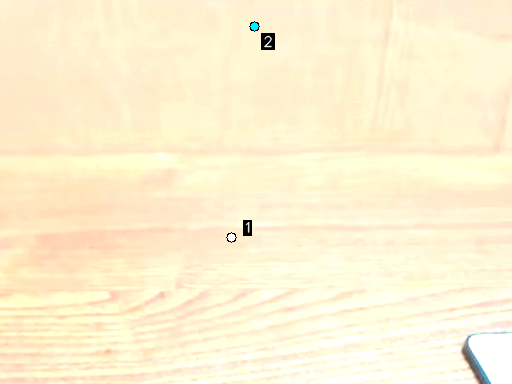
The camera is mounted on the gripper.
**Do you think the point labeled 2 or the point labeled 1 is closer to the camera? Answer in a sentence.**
Looking at the point labeled 2 and the point labeled 1, the camera sits closer to the point labeled 1.

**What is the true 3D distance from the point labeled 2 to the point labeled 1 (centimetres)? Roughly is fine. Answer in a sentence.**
A string stretched from the point labeled 2 to the point labeled 1 would measure 23 centimetres.

